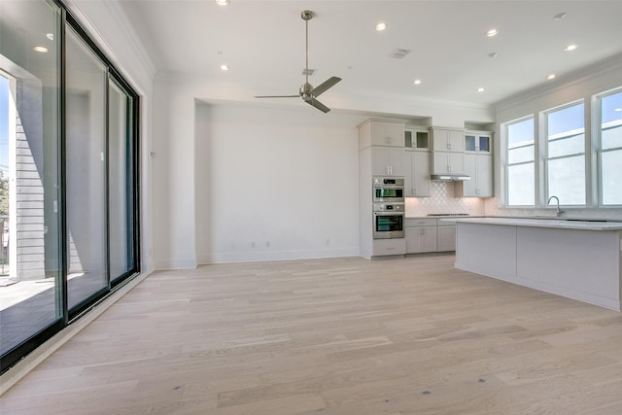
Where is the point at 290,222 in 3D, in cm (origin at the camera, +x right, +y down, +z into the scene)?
(-45, 31, 595)

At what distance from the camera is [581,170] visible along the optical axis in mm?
5160

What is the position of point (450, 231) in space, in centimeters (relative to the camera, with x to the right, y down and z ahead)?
(322, 56, 638)

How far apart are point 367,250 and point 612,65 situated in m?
5.21

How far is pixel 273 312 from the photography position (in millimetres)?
2920

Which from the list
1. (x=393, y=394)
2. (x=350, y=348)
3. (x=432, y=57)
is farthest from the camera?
(x=432, y=57)

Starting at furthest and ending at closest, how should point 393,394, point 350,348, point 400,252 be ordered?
point 400,252 → point 350,348 → point 393,394

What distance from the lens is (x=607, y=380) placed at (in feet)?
5.69

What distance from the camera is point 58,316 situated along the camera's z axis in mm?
2381

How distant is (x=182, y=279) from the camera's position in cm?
427

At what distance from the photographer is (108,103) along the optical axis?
344 centimetres

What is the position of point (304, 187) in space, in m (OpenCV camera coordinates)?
(-0.14, -0.45, 6.04)

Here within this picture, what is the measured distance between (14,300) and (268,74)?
4.43m

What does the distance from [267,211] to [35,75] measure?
397cm

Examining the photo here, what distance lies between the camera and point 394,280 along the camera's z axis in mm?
4145

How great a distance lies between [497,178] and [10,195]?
828 cm

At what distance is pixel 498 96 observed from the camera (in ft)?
20.2

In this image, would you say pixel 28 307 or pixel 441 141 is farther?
pixel 441 141

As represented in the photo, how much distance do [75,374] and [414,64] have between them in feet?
18.3

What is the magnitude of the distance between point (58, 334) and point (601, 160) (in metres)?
7.89

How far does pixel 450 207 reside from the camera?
22.6 feet

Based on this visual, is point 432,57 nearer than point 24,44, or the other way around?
point 24,44

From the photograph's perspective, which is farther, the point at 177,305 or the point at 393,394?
the point at 177,305
